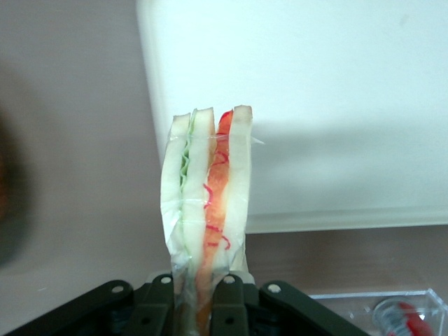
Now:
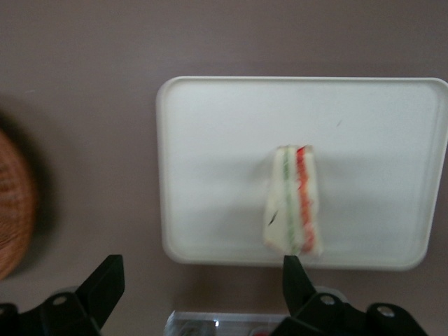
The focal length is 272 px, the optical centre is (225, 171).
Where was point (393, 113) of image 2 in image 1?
out of view
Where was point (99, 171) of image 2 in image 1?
[83, 124]
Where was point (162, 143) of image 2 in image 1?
[161, 77]
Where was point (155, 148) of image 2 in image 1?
[151, 86]
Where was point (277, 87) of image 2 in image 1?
out of view
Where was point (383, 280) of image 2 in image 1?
out of view
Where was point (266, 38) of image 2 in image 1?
out of view
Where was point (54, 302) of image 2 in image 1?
on the gripper
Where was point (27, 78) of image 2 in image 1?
out of view
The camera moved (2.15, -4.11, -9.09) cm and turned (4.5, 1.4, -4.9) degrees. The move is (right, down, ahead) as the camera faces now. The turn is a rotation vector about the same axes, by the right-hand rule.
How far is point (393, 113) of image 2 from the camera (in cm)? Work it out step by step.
In image 1: out of view, so can't triangulate
Estimated depth ≈ 34.7 cm
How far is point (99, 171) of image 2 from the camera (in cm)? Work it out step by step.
In image 1: (83, 124)
Lens distortion: small
Corrected for the turn = (83, 124) rotated by (-4.5, -1.4, 4.9) degrees = (80, 133)
Disparity in y = 133 - 171 = -38 px
Pixels from centre = 133 - 171 = -38 px
Depth = (focal length × move down - pixels from centre × move ahead) / disparity = (272 × (-4.11) - (-38) × (-9.09)) / (-38) = (-1117.92 - 345.42) / (-38) = -1463.34 / (-38) = 38.5 cm
